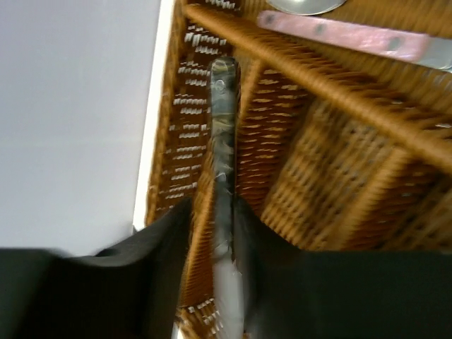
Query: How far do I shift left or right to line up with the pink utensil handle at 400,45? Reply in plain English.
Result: Laterally, the pink utensil handle at 400,45 lies away from the gripper tips by 8.5 centimetres to the right.
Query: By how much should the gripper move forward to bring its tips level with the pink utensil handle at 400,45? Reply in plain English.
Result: Along where the gripper points, the separation between its tips and the pink utensil handle at 400,45 is 4.2 centimetres.
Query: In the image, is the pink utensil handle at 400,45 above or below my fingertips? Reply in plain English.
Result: In the image, the pink utensil handle at 400,45 is above the fingertips.
